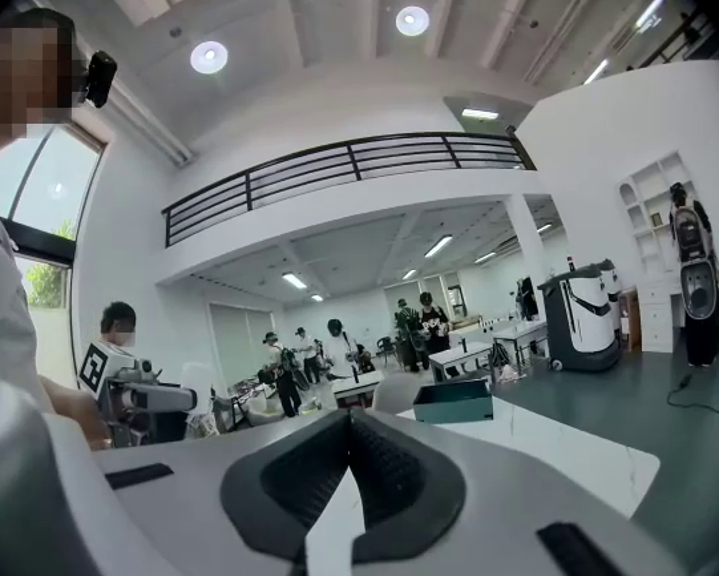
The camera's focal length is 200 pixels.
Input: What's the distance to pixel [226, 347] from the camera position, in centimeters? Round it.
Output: 355
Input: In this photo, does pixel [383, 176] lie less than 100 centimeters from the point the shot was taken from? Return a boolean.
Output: False
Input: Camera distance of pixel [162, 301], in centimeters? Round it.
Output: 220
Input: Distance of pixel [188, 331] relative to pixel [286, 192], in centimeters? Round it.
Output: 267
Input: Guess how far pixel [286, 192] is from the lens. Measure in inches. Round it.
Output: 100
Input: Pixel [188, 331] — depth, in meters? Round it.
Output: 2.58
